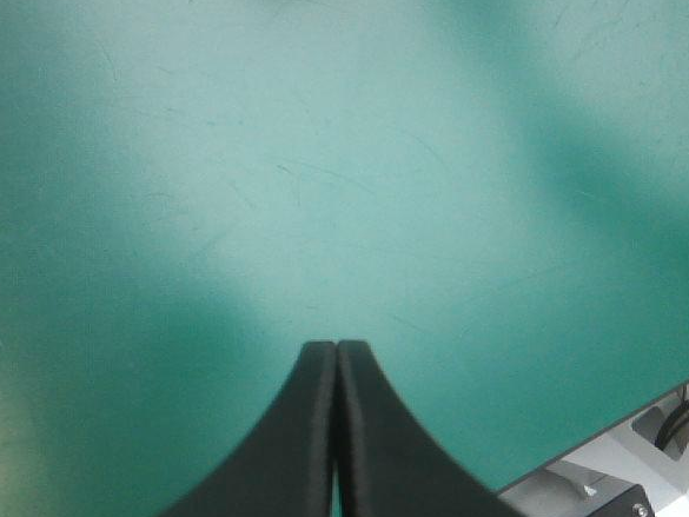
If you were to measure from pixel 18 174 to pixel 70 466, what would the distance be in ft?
0.437

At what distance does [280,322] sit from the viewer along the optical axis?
29.1 centimetres

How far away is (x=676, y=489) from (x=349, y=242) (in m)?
0.449

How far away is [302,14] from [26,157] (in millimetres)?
152

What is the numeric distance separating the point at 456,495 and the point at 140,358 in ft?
0.760

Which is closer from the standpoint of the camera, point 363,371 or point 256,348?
point 363,371

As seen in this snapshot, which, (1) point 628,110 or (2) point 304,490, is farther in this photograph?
(1) point 628,110

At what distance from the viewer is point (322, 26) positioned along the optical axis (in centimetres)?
30.2

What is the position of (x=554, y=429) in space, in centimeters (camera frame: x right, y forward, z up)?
(11.6, 33.4, -9.5)

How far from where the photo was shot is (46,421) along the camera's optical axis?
0.262 meters

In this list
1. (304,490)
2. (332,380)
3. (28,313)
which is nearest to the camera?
(304,490)

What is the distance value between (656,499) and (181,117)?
1.750 feet

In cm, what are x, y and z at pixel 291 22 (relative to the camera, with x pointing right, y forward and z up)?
(-2.8, 29.8, 12.3)

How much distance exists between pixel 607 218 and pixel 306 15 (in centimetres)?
20.7

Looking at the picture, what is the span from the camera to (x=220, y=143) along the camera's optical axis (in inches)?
11.24

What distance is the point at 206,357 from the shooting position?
28.1 centimetres

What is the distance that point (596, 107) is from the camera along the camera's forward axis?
34.5 cm

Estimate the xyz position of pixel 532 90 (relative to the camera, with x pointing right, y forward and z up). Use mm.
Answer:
(108, 334, 97)

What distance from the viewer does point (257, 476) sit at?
0.072m

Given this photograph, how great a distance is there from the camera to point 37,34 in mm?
268

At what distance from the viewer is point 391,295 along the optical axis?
0.306 meters

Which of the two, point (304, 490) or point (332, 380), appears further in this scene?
point (332, 380)

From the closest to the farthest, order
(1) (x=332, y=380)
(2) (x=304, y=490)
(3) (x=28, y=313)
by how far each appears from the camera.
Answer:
(2) (x=304, y=490), (1) (x=332, y=380), (3) (x=28, y=313)
